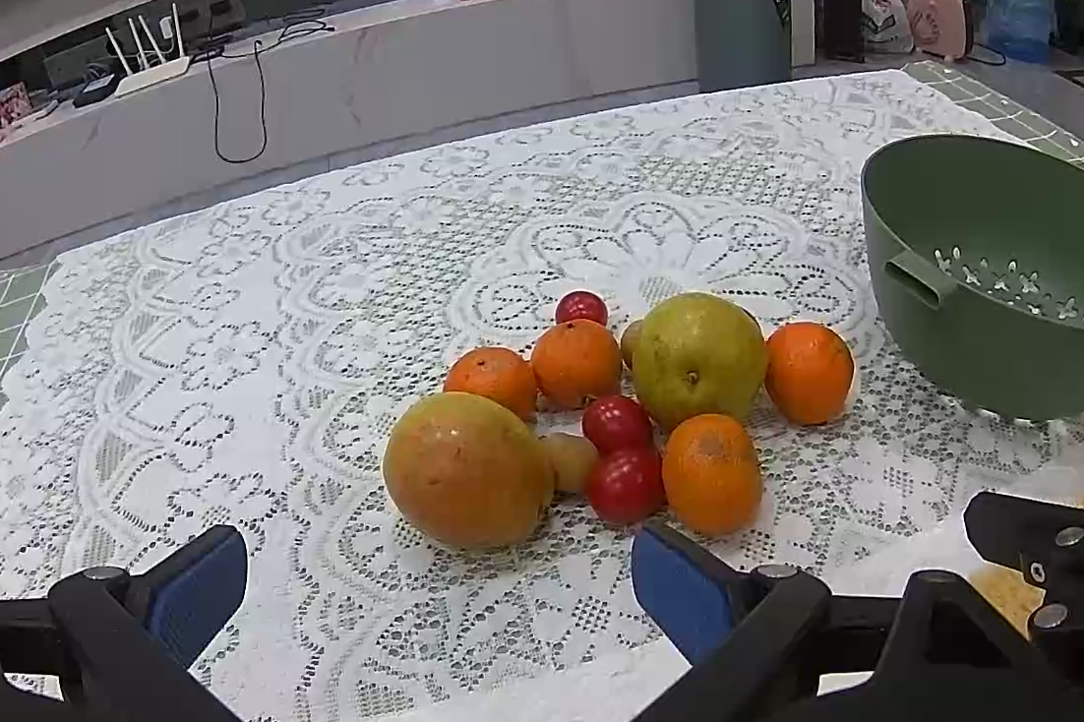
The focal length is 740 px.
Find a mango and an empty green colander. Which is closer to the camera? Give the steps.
Mango: pixel (469, 472), depth ≈ 27.1 cm
Empty green colander: pixel (1020, 275), depth ≈ 35.4 cm
Depths: 27.1 < 35.4
Answer: mango
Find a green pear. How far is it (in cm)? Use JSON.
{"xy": [697, 359], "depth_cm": 28.8}
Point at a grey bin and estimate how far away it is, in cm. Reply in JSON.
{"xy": [740, 15], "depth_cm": 149.5}
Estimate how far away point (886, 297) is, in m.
0.301
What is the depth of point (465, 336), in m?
0.418
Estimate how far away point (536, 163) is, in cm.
58.5
